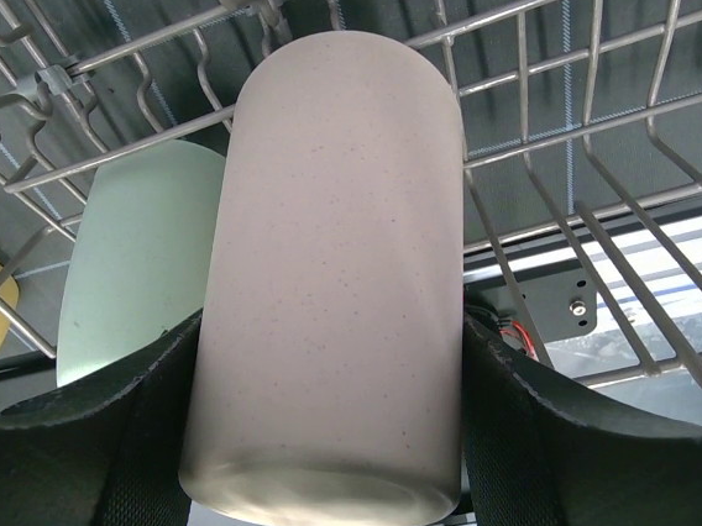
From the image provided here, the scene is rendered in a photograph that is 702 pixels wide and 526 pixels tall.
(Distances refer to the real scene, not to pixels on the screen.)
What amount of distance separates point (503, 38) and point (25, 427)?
0.251 metres

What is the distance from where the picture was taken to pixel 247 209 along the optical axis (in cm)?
11.7

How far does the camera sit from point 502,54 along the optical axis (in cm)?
24.3

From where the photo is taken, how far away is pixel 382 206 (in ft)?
0.363

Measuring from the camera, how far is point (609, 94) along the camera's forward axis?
0.256 metres

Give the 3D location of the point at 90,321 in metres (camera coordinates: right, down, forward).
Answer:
(-0.088, 0.020, 0.161)

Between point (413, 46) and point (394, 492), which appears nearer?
point (394, 492)

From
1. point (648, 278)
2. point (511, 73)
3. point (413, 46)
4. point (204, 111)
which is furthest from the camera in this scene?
point (648, 278)

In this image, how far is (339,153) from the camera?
117 millimetres

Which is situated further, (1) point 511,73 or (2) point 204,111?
(2) point 204,111

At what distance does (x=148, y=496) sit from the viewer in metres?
0.094

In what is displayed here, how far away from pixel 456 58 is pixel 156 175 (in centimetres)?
15.7

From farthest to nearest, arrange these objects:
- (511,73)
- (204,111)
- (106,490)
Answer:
(204,111) → (511,73) → (106,490)

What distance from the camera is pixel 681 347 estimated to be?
0.484 ft

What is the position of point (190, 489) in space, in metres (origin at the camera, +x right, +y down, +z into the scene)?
(-0.034, 0.048, 0.102)

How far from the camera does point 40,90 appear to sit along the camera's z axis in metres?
0.189

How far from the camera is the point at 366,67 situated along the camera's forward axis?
0.132m

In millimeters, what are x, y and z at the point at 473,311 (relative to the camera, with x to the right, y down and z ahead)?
(83, 33, 330)

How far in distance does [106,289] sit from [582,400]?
0.151 m

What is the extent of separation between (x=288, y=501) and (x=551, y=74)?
9.41 inches

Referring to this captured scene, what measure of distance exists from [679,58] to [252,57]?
0.216 meters

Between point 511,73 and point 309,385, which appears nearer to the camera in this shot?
point 309,385

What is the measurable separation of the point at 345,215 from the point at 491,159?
0.497 ft
